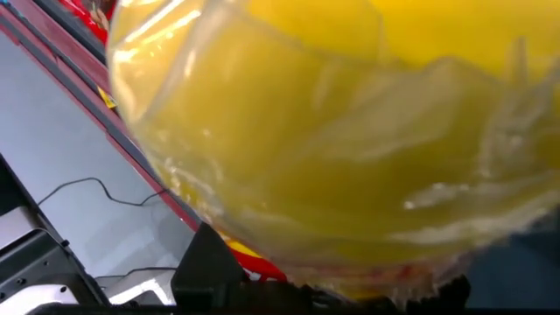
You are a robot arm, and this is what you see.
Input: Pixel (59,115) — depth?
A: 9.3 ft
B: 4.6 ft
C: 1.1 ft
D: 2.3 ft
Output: B
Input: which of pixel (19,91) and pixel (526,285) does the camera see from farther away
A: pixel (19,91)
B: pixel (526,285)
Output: A
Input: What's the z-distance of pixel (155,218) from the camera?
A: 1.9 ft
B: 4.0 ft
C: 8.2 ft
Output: B
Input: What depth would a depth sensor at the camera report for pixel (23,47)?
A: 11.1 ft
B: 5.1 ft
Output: B
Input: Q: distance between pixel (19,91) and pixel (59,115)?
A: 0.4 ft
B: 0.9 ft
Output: B
